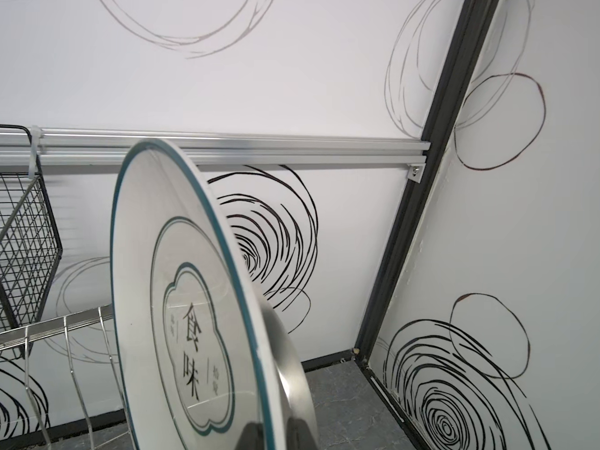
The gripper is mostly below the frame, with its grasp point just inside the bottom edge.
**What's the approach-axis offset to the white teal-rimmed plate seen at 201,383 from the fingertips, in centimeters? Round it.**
5 cm

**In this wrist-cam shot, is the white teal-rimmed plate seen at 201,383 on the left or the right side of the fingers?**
left

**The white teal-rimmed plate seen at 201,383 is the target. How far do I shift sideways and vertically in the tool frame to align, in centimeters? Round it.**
4 cm left and 4 cm down

